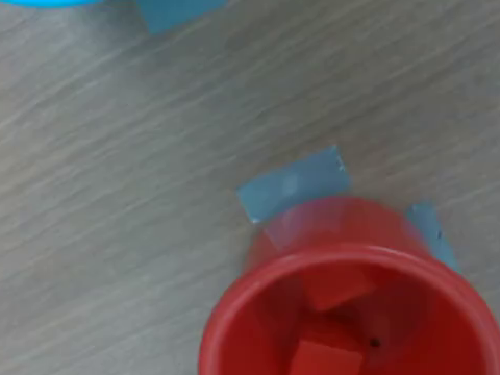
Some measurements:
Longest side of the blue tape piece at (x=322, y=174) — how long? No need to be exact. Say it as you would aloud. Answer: Four centimetres.
